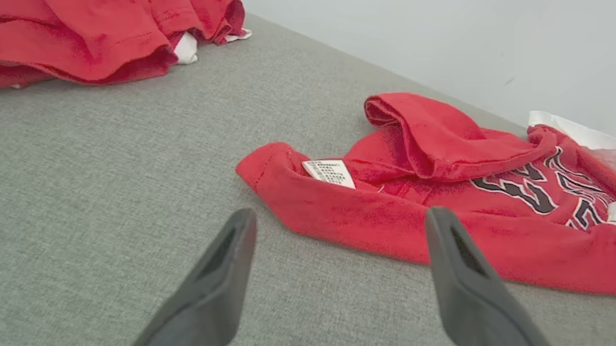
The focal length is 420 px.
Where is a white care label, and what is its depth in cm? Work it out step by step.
Location: (334, 168)
Edges: (303, 163), (350, 175)
Size in the image = sqrt((350 - 303)**2 + (175 - 163)**2) = 49 px
True size ~ 2.7 cm
Depth = focal length * true size / size in the image = 420 * 2.7 / 49 = 23.1 cm
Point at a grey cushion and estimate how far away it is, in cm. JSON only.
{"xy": [2, 216], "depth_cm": 18.5}
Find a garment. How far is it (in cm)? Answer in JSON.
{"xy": [76, 11], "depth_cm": 26.4}
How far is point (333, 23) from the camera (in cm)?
69.1
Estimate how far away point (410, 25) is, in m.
0.673
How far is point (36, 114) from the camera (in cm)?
23.0
